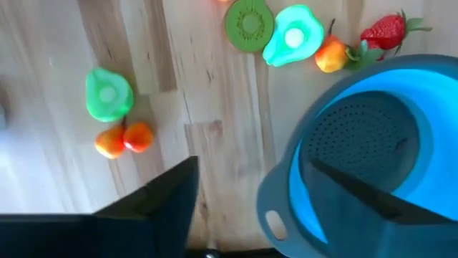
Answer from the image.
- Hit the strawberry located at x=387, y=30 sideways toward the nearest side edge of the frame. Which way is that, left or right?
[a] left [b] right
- b
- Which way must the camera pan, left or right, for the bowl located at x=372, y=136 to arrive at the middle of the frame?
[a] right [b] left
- a
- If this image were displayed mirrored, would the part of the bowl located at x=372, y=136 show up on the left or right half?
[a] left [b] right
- a
